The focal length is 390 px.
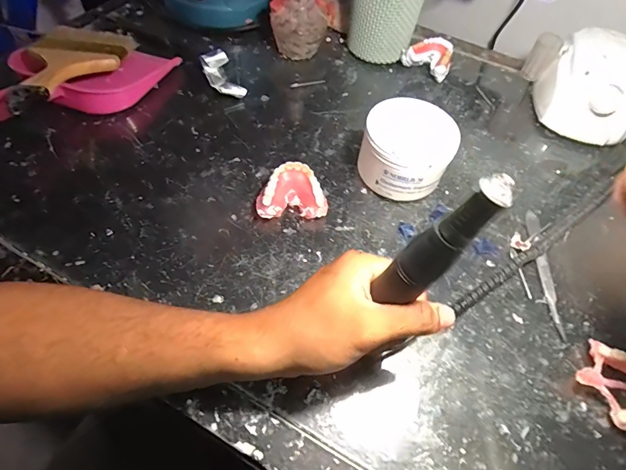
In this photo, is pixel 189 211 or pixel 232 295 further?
pixel 189 211

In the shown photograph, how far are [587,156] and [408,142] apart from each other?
0.26 meters

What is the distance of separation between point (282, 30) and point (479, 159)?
296 mm

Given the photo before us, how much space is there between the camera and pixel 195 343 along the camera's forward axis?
0.24 m

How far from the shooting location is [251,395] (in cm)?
29.2

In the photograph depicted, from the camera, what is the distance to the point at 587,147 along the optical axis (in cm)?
47.6

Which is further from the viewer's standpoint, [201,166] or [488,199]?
[201,166]

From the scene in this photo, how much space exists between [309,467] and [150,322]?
147 mm

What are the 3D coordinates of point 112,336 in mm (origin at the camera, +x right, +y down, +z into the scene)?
(-127, 64, 246)

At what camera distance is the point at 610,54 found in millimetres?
448

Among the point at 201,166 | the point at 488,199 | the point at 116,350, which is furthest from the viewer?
the point at 201,166

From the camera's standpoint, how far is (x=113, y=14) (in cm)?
56.6

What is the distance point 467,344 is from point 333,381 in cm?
11.9

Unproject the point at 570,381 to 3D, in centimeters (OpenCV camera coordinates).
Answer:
(20.9, 11.9, 31.6)

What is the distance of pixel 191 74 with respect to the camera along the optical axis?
1.632 ft

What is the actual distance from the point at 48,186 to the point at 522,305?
1.531 ft

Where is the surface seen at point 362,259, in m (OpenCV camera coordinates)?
(0.034, 0.017, 0.266)

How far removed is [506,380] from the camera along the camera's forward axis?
313 millimetres

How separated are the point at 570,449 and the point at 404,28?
19.17 inches

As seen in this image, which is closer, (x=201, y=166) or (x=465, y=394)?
(x=465, y=394)

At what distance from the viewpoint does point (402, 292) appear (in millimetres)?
235

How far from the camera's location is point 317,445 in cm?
27.8

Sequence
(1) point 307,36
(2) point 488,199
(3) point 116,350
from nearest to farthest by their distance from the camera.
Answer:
(2) point 488,199
(3) point 116,350
(1) point 307,36
